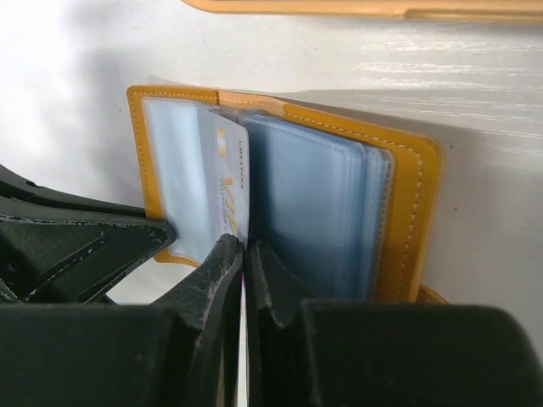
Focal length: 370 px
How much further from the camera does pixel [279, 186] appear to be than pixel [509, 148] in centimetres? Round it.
3 centimetres.
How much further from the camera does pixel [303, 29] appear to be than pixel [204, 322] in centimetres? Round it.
6 centimetres.
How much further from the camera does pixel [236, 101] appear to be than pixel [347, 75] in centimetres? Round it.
3 centimetres.
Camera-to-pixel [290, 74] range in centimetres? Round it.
I'd say 13 centimetres.
